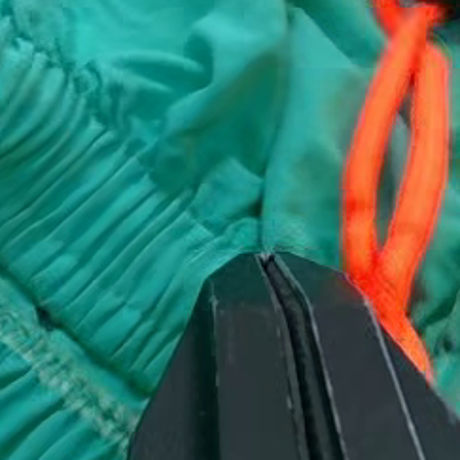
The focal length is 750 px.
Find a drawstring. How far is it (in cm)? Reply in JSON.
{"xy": [413, 67], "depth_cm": 13.8}
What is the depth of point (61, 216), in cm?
10.0
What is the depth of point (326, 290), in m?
0.080
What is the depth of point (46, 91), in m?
0.104
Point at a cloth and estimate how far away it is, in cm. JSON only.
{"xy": [55, 76], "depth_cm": 10.7}
